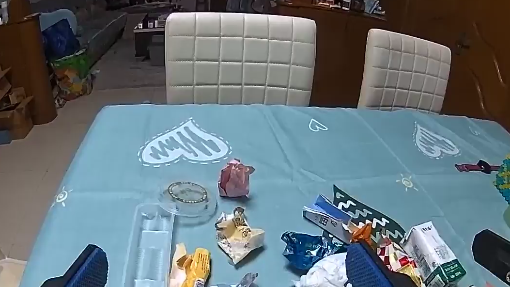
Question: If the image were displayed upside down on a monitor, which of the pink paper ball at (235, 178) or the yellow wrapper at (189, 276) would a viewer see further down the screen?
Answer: the pink paper ball

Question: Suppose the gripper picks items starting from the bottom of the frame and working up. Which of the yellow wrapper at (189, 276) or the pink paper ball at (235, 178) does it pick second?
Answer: the pink paper ball

